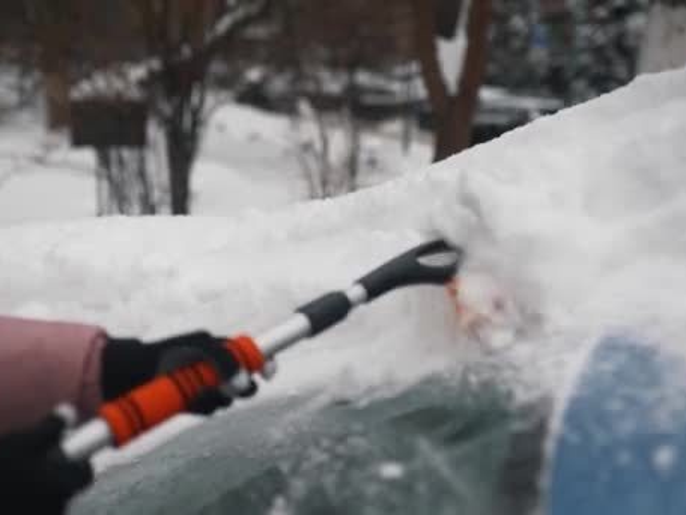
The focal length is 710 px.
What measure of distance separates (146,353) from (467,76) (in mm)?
4196

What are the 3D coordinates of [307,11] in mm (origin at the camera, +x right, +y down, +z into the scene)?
(-422, -2927, 8421)

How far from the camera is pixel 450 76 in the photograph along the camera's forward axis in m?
5.37

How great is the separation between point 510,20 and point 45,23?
13344 mm

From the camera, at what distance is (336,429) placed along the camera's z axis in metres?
1.35

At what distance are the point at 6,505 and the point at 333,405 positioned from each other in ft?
2.17

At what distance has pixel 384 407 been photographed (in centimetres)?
140

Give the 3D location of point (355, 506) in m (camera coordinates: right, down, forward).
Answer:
(0.02, 0.40, 1.15)

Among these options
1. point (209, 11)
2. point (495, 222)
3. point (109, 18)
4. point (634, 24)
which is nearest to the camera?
point (495, 222)

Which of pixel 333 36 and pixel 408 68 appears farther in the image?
pixel 408 68

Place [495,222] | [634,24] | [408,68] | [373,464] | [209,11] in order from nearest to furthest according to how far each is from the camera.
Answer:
[373,464], [495,222], [209,11], [408,68], [634,24]

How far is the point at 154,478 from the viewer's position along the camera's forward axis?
1420 mm

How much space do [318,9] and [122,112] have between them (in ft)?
12.6

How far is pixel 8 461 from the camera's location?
1.04 metres

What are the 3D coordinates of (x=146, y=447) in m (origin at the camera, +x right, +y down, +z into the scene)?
(-0.45, 0.44, 1.63)

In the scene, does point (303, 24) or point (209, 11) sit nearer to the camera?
point (209, 11)

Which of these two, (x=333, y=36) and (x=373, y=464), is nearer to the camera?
(x=373, y=464)

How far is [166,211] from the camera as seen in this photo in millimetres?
5740

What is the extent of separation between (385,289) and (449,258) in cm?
16

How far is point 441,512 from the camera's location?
3.61 ft

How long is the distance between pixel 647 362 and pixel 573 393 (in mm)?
132

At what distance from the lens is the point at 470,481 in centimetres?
113

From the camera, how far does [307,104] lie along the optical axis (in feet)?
24.6
